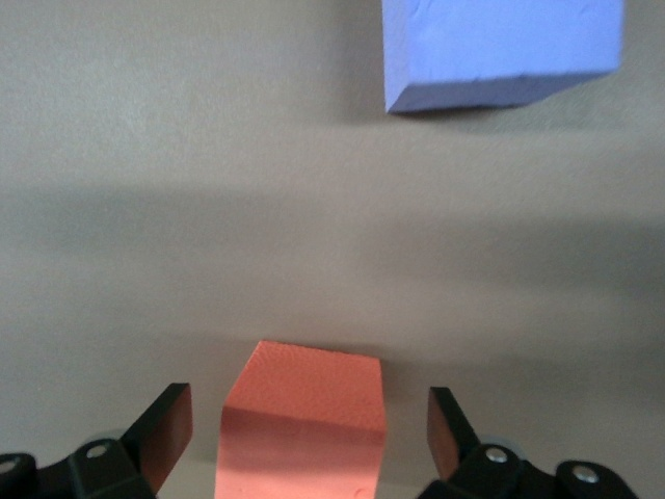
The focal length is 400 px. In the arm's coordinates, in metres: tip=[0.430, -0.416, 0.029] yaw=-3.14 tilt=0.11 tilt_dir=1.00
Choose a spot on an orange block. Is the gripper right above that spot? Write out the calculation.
Orange block: pixel (303, 436)
Going straight down, the gripper lands at: (310, 406)
Gap right in the picture ≈ 0.000 m
Gap up in the picture ≈ 0.003 m
Picture right, in the arm's axes = (cos(yaw), sin(yaw)) = (cos(-3.14), sin(-3.14)) = (-1.000, -0.002)
Picture up, in the arm's axes = (-sin(yaw), cos(yaw)) = (0.002, -1.000)
Move = gap right × picture right + gap up × picture up = 0.000 × (-1.000, -0.002) + 0.003 × (0.002, -1.000) = (0.000, -0.003) m
New position = tip + move = (0.430, -0.416) + (0.000, -0.003) = (0.430, -0.419) m
Distance to move = √(0.000² + (-0.003)²) = 0.003 m
Lined up (within 0.02 m)? 0.003 < 0.02, so yes
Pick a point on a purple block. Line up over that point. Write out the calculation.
Purple block: pixel (453, 52)
Going straight down, the gripper lands at: (310, 406)
Gap right in the picture ≈ 0.048 m
Gap up in the picture ≈ 0.126 m
Picture right, in the arm's axes = (cos(yaw), sin(yaw)) = (cos(-3.14), sin(-3.14)) = (-1.000, -0.002)
Picture up, in the arm's axes = (-sin(yaw), cos(yaw)) = (0.002, -1.000)
Move = gap right × picture right + gap up × picture up = 0.048 × (-1.000, -0.002) + 0.126 × (0.002, -1.000) = (-0.048, -0.126) m
New position = tip + move = (0.430, -0.416) + (-0.048, -0.126) = (0.382, -0.542) m
Distance to move = √((-0.048)² + (-0.126)²) = 0.135 m
Already lined up (within 0.02 m)? 0.135 ≥ 0.02, so no
